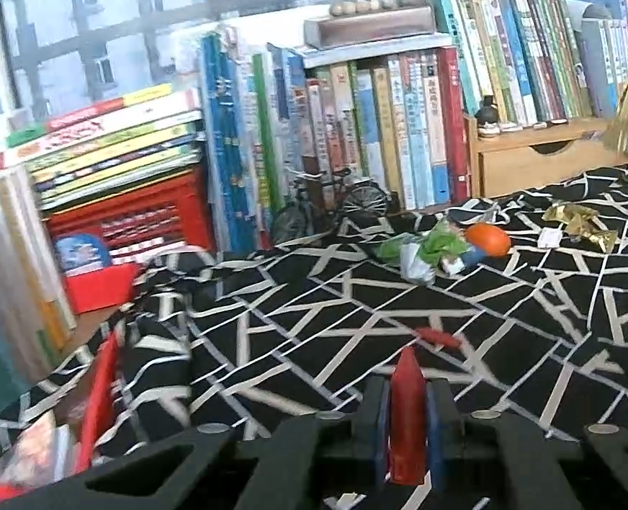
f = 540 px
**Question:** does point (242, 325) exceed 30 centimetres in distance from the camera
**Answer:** Yes.

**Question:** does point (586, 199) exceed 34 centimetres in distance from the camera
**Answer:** Yes.

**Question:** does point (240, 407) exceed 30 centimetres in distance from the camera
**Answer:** Yes.

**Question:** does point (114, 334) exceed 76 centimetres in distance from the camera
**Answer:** No.

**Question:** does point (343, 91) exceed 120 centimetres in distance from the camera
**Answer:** No.

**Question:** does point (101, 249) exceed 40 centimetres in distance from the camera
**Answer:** Yes.

